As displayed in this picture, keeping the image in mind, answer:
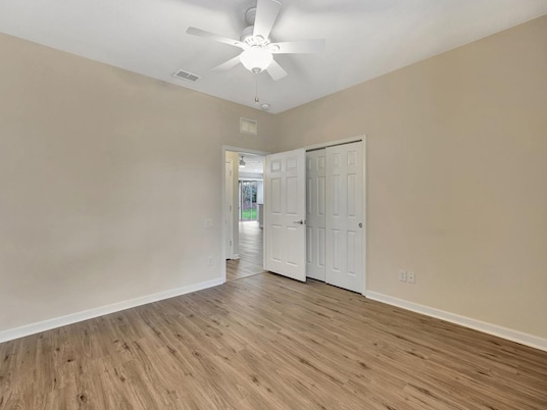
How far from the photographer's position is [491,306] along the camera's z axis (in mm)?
2622

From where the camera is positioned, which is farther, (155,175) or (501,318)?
(155,175)

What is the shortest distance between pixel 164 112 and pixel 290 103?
2.00m

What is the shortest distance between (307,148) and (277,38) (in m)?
1.94

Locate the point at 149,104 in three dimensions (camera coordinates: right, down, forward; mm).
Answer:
(-1614, -1304, 3319)

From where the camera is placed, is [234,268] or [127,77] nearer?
[127,77]

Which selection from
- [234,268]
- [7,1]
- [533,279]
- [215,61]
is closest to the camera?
[7,1]

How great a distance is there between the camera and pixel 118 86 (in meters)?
3.08

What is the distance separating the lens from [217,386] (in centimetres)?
187

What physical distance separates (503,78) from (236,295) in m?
3.82

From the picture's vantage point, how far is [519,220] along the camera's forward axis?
246 cm

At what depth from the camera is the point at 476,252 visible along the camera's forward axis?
270 centimetres

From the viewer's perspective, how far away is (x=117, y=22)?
2.29 meters

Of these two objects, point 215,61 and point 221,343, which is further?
point 215,61

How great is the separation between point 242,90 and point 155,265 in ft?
8.96

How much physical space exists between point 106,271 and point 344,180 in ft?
10.9

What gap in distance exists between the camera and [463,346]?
7.88 feet

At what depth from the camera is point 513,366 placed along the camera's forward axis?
83.4 inches

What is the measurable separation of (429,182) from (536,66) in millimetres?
1291

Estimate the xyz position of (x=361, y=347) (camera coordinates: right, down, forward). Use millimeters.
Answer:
(788, 1279, 2372)

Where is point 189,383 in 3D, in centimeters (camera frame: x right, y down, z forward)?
(-62, 131, 189)

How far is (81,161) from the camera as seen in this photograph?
281 cm

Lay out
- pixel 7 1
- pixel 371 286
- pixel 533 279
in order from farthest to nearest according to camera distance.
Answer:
1. pixel 371 286
2. pixel 533 279
3. pixel 7 1
